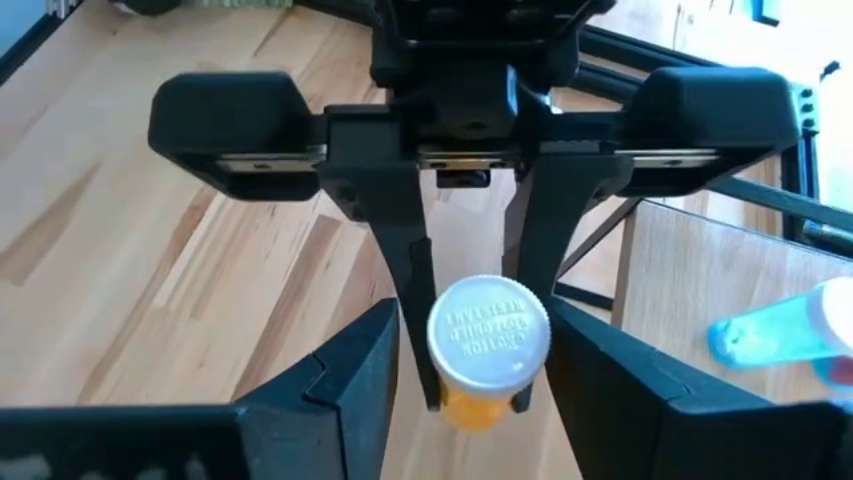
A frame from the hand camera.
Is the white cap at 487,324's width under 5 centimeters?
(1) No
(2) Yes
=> 2
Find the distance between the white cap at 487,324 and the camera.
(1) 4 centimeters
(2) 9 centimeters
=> 2
